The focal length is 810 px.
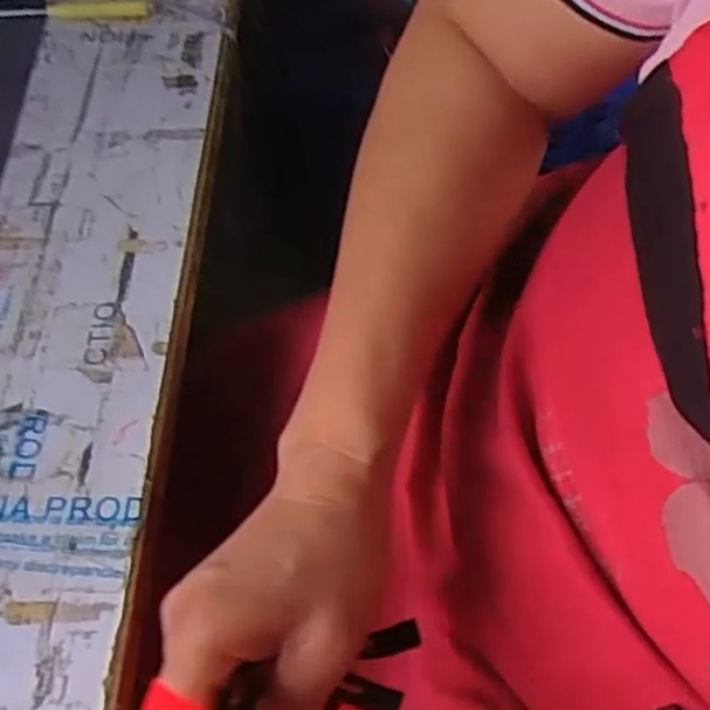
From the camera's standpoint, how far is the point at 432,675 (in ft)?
1.256

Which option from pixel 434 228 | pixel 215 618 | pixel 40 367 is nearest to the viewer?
pixel 215 618

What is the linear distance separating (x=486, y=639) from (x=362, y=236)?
18.6 cm

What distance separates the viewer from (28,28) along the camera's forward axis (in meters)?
0.593

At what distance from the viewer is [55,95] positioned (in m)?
0.558

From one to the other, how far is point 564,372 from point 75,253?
12.01 inches

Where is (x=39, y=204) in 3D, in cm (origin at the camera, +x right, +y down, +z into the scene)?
(-19.2, -9.1, 50.7)

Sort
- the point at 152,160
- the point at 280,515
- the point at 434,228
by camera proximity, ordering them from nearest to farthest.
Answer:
1. the point at 280,515
2. the point at 434,228
3. the point at 152,160

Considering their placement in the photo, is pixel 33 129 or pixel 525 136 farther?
pixel 33 129

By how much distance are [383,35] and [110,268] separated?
430 mm

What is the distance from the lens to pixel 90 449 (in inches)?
16.42

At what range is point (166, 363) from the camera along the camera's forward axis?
0.445 m

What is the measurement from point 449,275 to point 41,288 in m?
0.255

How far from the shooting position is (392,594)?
0.402 meters

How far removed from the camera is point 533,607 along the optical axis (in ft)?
1.098

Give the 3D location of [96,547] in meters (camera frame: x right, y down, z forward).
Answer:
(-0.124, 0.093, 0.388)

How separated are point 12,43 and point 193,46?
13.0cm

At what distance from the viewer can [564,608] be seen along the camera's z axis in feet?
1.058

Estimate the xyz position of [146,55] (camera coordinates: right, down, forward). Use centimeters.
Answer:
(-14.3, -20.6, 57.9)

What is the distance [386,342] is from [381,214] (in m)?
0.060

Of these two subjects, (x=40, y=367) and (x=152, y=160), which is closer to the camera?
(x=40, y=367)

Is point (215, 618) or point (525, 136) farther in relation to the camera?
point (525, 136)

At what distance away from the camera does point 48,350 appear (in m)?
0.450
